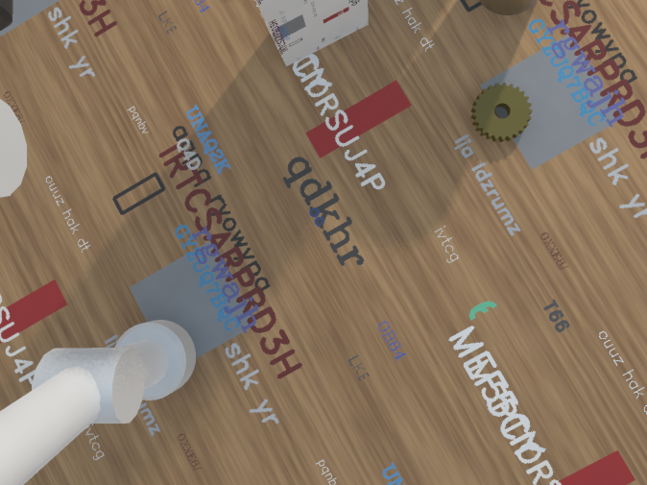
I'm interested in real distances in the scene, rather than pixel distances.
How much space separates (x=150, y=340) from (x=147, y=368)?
1.94 inches

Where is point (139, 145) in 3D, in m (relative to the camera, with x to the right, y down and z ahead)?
(-0.182, -0.096, 0.542)

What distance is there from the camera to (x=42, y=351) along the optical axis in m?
0.542

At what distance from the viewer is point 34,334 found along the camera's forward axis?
1.783 ft

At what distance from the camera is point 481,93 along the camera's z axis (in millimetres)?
511

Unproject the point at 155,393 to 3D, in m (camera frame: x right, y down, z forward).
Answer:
(-0.150, 0.135, 0.493)

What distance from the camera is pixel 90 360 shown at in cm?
38.2

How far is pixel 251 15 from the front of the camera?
0.537 m

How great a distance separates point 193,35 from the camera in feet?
1.778

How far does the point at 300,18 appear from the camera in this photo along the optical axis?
0.454 meters

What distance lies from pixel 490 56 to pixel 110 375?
423 mm

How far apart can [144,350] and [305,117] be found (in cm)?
25.7

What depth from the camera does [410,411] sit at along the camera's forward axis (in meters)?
0.506

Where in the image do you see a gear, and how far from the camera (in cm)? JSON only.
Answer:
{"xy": [510, 104], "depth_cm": 49.9}
